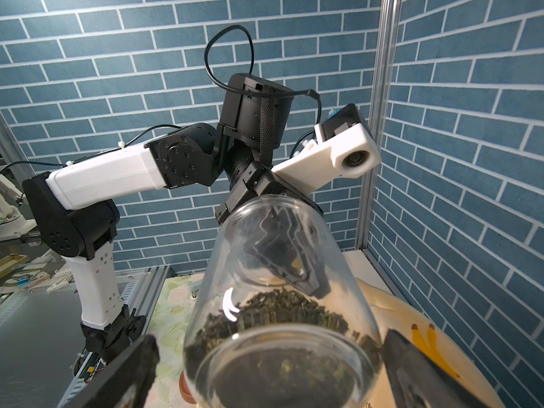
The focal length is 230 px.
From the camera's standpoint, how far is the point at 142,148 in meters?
0.28

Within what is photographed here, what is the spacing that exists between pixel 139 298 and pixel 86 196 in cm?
50.9

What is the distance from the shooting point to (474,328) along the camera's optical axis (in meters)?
0.47

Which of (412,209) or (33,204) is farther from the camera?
(412,209)

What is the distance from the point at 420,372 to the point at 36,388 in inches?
31.69

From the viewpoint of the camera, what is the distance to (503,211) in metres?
0.40

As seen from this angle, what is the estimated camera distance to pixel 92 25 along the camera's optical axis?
521mm

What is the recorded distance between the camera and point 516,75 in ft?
1.18

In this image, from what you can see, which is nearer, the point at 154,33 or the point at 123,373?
the point at 123,373

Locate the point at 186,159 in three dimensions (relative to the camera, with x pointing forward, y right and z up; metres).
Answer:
(0.270, -0.103, 0.048)

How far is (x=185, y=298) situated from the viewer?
69.1 cm

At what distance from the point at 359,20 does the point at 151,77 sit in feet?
1.77

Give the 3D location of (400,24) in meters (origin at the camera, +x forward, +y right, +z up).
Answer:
(0.586, 0.310, 0.406)

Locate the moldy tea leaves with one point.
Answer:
(286, 315)

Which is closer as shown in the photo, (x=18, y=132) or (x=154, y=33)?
(x=154, y=33)

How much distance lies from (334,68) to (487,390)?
0.65 meters

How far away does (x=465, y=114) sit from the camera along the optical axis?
1.451 feet

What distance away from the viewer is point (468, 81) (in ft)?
1.42
